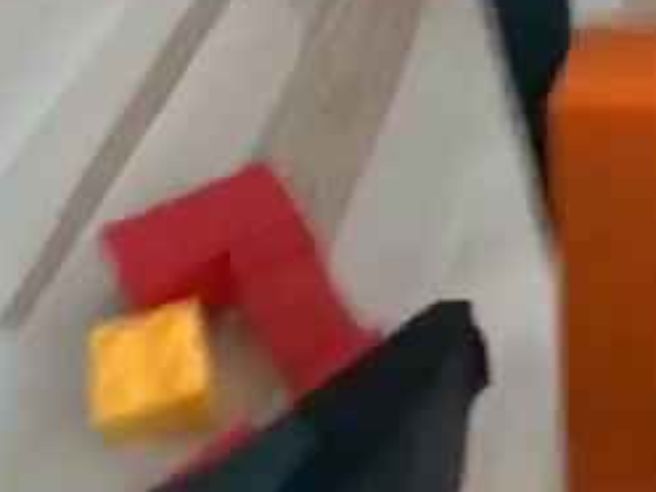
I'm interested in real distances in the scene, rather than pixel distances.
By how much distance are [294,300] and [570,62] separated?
0.20 meters

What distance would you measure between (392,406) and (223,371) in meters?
0.22

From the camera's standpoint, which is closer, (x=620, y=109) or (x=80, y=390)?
(x=620, y=109)

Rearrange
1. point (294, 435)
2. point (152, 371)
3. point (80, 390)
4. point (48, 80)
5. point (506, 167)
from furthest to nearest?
point (48, 80), point (506, 167), point (80, 390), point (152, 371), point (294, 435)

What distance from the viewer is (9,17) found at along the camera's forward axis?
0.42m

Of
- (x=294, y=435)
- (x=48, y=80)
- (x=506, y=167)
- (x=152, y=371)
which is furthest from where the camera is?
(x=48, y=80)

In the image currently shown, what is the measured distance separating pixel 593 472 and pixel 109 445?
214mm

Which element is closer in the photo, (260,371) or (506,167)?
(260,371)

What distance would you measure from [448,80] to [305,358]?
0.15 m

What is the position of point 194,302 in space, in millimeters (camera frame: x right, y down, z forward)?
(-40, 18, 296)

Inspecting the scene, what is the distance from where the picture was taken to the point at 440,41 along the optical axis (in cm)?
38.2

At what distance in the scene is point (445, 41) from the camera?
1.252ft

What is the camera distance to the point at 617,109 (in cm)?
8.3

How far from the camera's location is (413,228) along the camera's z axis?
0.32 m

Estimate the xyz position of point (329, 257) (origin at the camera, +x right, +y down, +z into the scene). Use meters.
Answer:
(0.002, 0.004, 0.318)

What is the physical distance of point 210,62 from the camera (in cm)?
39.0

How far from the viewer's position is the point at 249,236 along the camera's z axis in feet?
0.95

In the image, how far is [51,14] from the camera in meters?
0.42

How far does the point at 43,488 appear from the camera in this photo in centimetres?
28.1

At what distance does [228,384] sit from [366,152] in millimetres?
107

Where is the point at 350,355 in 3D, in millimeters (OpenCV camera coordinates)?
(8, 33, 266)

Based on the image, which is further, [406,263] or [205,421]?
[406,263]
